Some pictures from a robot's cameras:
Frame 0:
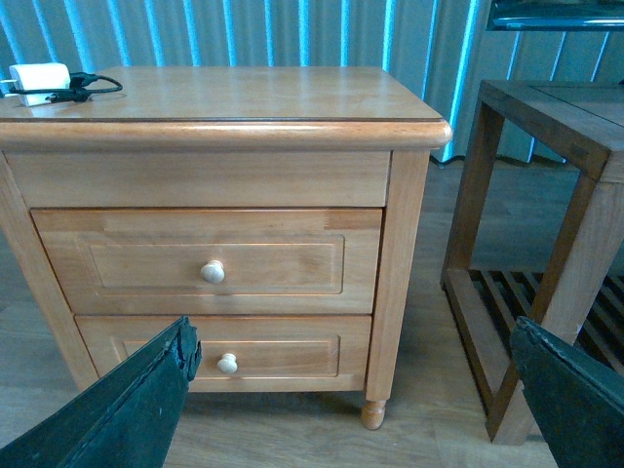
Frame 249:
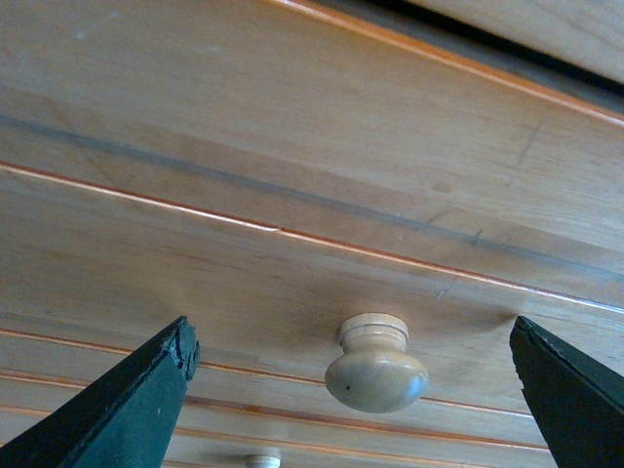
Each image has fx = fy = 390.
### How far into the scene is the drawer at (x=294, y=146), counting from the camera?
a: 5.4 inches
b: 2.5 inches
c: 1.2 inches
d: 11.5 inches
b

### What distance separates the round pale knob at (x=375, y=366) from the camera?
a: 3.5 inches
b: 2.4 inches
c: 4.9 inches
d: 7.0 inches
a

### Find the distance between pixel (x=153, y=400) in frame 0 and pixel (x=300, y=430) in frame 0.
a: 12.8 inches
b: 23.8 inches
b

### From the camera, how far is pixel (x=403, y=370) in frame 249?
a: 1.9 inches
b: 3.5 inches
b

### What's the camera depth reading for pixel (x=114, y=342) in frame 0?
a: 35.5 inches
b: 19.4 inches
b

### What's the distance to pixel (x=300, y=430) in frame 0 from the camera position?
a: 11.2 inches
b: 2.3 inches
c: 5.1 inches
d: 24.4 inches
d

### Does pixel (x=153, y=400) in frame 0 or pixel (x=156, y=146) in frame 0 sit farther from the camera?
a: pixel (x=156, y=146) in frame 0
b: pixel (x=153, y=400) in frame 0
a

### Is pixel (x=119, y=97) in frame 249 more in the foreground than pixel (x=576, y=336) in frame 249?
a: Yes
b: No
a

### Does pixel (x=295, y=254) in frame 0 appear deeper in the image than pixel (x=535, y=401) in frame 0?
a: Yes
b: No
a

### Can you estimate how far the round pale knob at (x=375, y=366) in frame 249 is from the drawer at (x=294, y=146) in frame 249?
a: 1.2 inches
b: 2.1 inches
b

